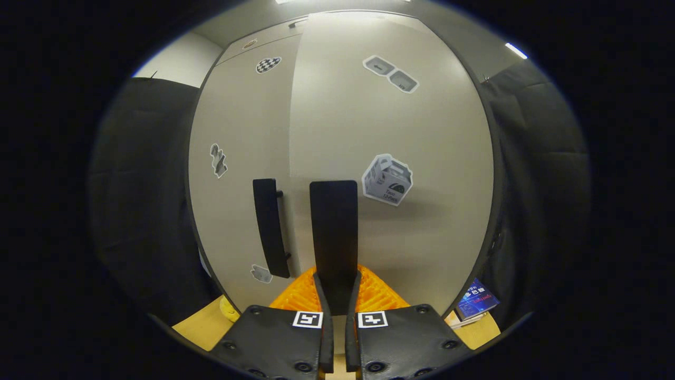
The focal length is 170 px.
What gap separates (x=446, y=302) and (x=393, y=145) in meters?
0.314

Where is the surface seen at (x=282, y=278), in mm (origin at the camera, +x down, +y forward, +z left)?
(156, 234, 90)

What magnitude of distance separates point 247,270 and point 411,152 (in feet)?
1.047

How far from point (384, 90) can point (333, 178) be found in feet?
0.368

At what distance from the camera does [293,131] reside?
15.0 centimetres

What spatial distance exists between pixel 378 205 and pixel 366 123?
8.8 cm

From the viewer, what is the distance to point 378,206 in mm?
160

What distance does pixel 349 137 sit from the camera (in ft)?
0.481

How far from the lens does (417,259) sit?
171 millimetres

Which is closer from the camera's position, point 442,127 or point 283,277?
point 442,127

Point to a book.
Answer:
(477,302)

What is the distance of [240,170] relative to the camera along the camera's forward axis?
0.209 m

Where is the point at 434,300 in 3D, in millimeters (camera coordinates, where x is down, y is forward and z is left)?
(199, 192, -158)

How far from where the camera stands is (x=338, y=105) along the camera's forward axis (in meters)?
0.140

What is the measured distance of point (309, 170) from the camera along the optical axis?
0.158 meters

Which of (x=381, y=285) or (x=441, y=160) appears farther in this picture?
(x=441, y=160)

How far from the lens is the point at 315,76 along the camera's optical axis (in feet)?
0.442

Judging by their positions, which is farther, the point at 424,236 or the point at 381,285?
the point at 424,236
